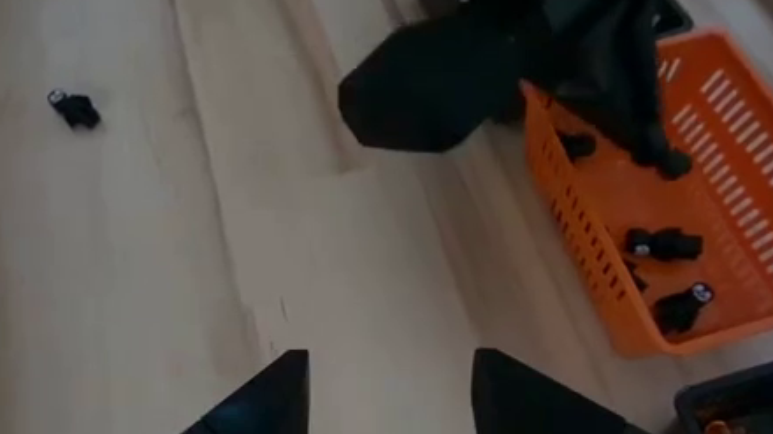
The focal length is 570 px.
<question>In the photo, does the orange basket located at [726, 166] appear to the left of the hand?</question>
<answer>No.</answer>
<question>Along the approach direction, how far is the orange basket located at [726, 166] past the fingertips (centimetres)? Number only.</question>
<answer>20.8</answer>
